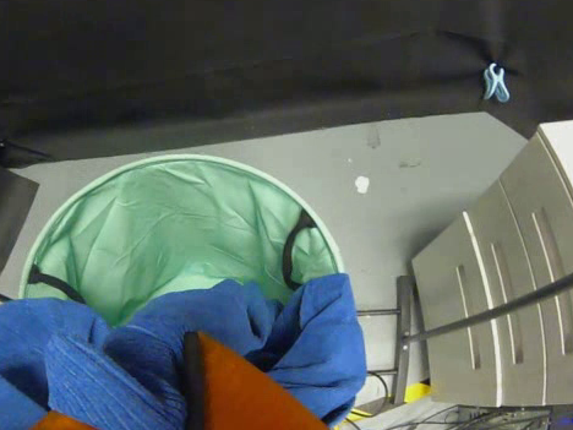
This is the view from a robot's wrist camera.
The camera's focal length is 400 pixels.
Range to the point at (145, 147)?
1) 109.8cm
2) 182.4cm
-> 1
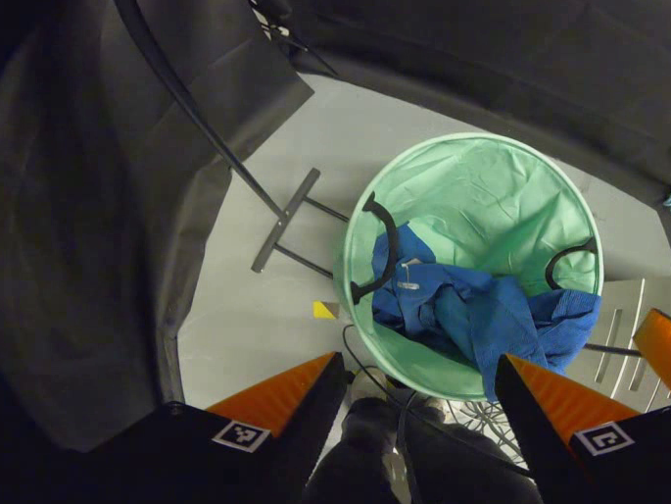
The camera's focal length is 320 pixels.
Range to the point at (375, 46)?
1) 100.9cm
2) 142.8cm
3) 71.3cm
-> 3
